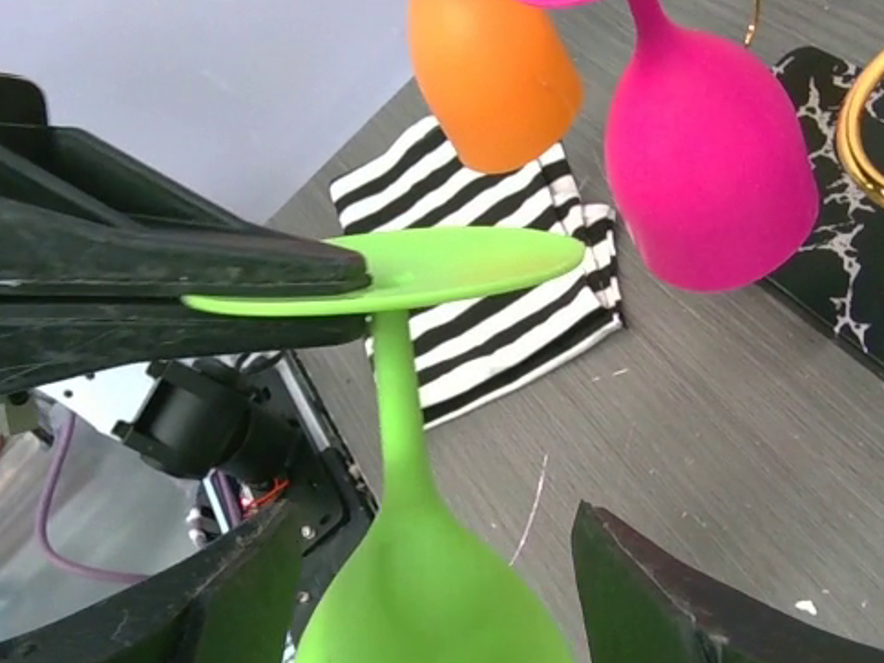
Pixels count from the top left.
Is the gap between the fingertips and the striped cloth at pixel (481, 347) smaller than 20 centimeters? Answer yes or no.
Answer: No
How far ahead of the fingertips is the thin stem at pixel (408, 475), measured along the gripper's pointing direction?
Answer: About 6 millimeters
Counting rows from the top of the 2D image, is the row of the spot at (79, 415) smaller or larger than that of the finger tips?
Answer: Smaller
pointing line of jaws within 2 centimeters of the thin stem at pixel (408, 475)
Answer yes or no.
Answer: Yes
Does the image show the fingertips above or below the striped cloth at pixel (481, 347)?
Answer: Below
